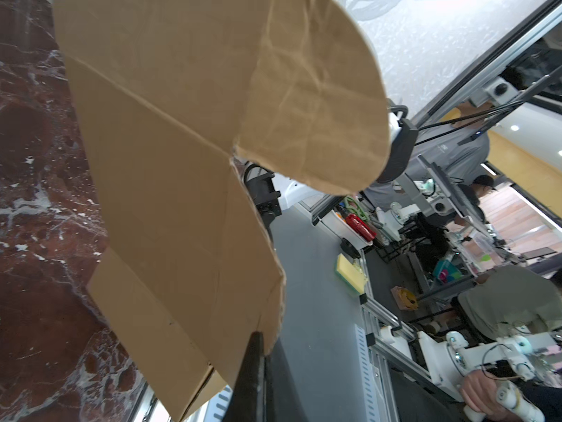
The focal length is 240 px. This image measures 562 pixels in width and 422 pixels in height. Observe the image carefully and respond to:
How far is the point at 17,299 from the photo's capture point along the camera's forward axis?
0.261 meters

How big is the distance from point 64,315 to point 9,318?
0.049 metres

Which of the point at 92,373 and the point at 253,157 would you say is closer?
the point at 253,157

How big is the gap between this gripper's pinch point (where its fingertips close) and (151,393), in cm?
31.5

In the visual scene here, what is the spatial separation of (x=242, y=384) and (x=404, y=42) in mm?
752

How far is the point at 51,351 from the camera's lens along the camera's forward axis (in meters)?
0.259

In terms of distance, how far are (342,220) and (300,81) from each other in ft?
2.953

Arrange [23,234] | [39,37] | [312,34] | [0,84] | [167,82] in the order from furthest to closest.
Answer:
1. [39,37]
2. [0,84]
3. [23,234]
4. [167,82]
5. [312,34]

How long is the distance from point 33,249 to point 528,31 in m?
1.010

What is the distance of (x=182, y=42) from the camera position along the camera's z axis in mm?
71

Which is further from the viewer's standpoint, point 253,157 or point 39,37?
point 39,37

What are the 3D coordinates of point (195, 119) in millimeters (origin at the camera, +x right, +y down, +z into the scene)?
(-29, -29, 79)

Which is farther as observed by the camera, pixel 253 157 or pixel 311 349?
pixel 311 349

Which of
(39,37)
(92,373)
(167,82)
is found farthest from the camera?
(39,37)

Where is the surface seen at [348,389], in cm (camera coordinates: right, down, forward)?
(14.8, 36.9, 53.8)

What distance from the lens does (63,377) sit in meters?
0.255

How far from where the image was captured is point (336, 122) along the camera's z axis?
0.068m

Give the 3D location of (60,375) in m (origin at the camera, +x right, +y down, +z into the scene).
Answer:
(-0.251, 0.175, 0.255)

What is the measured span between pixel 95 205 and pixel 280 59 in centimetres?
44.6

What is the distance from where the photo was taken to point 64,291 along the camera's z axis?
29.5 cm

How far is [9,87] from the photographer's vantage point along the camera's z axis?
38.5 centimetres

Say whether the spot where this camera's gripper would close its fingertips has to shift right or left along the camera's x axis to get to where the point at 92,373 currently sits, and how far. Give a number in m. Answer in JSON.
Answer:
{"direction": "left", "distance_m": 0.222}

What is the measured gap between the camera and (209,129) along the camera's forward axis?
76 mm

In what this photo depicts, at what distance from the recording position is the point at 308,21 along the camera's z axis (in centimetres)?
5.8

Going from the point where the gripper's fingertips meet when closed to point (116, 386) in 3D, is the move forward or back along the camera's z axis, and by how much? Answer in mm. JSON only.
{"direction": "forward", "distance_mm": 188}

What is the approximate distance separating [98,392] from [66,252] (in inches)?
7.01

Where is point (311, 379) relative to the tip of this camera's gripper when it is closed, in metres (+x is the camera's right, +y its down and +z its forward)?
(0.067, 0.267, 0.390)
